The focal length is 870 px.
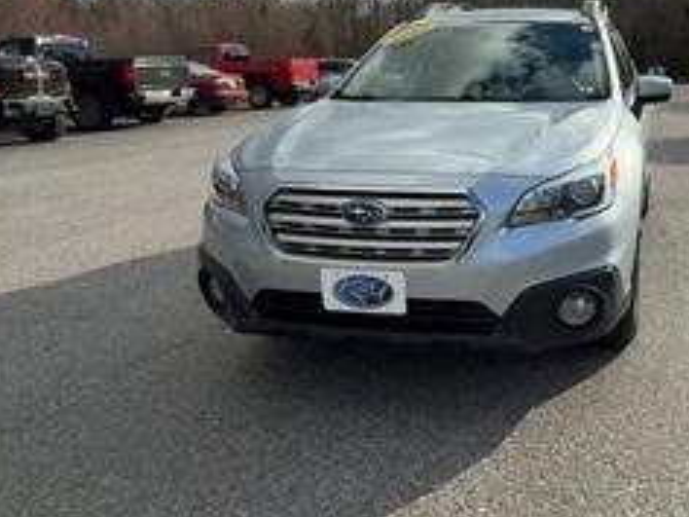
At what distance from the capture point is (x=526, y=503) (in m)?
2.85

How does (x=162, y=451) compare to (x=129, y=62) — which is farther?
(x=129, y=62)

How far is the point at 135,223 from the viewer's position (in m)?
7.76

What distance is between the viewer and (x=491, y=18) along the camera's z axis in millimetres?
5483

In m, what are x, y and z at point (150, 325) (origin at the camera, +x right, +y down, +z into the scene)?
(-0.98, 0.34, 4.94)

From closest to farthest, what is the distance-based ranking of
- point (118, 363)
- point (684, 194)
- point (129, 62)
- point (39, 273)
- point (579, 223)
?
point (579, 223) < point (118, 363) < point (39, 273) < point (684, 194) < point (129, 62)

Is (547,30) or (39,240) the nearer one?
(547,30)

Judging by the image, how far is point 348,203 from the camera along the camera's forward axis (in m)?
3.37

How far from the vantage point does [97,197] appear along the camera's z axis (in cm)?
931

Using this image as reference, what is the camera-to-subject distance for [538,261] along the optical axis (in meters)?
3.19

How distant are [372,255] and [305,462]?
0.79m

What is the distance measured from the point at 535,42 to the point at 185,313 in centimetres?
253

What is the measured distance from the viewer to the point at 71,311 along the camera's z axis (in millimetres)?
5311

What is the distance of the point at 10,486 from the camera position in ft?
10.9

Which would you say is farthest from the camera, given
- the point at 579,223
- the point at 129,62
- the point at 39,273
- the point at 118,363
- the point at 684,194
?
the point at 129,62

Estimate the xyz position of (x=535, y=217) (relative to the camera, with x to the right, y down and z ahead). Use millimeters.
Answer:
(737, -156, 3244)

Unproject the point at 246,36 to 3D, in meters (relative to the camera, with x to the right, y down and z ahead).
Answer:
(-5.17, -12.55, 50.27)

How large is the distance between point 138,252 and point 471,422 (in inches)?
149

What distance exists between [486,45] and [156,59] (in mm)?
15201

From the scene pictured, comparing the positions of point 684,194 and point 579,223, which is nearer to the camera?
point 579,223

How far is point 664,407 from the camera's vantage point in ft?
11.3

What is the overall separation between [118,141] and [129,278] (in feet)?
34.2

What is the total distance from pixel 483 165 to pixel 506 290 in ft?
1.70
